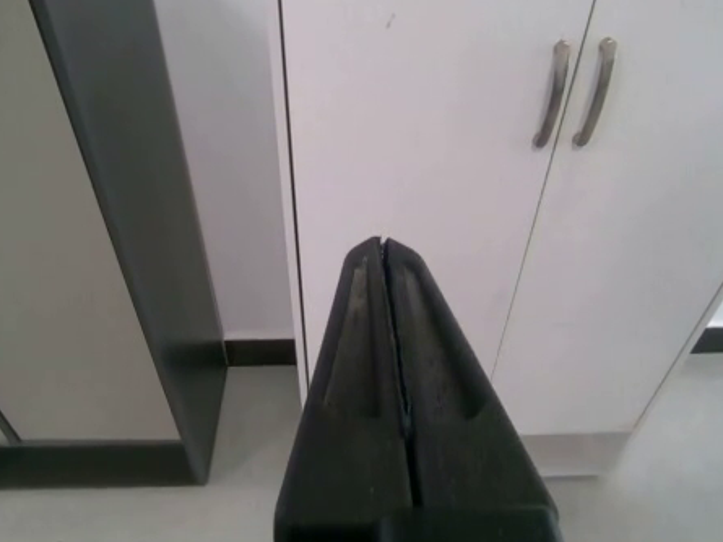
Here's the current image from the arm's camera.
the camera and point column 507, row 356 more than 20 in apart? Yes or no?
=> yes
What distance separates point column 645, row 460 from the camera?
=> roughly 82.4 cm
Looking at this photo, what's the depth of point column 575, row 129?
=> roughly 44.3 cm
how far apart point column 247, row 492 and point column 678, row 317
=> roughly 60.1 cm
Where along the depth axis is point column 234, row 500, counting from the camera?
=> roughly 74.9 cm
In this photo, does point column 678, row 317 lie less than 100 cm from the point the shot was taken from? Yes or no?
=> yes
